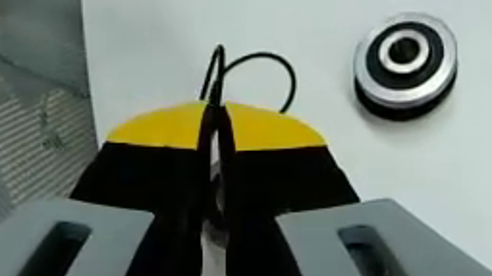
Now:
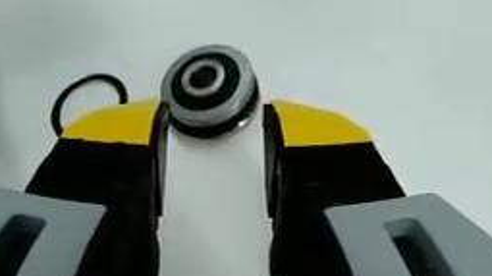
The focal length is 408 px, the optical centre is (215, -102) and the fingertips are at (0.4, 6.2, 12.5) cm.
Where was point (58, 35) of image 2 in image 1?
[161, 19]
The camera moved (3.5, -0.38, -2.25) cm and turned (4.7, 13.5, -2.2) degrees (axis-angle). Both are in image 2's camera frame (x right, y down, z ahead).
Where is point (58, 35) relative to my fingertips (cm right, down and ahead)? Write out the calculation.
Same point in image 1: (161, 19)
Lens distortion: too large to triangulate
Depth by eye ≈ 24.1 cm
Right of the camera ≈ -10.2 cm
Down from the camera ≈ 8.9 cm
From the fingertips = (right, down, depth) − fingertips = (-10.2, 8.9, 24.1) − (0.4, 6.2, 12.5) = (-10.6, 2.7, 11.6) cm
Would the fingertips close on that exact spot? no
